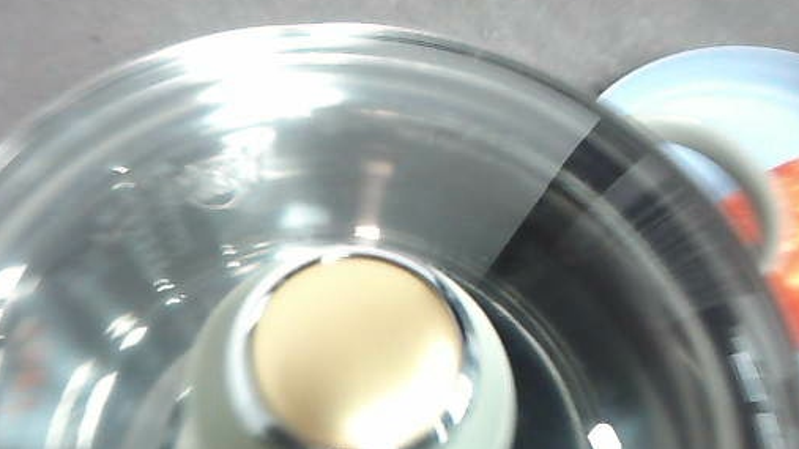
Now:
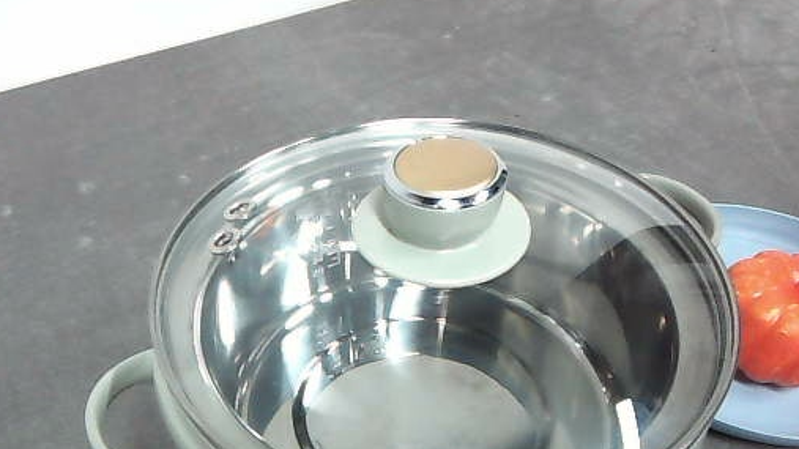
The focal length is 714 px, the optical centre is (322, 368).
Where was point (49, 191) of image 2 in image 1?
out of view
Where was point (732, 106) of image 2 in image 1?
out of view
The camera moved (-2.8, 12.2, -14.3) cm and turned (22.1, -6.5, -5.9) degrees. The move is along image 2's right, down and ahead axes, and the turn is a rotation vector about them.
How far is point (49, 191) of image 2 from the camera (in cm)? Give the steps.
Same point in image 1: out of view, so can't triangulate
Estimated depth ≈ 60.3 cm
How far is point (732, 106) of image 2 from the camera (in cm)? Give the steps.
Same point in image 1: out of view, so can't triangulate
Estimated depth ≈ 62.5 cm
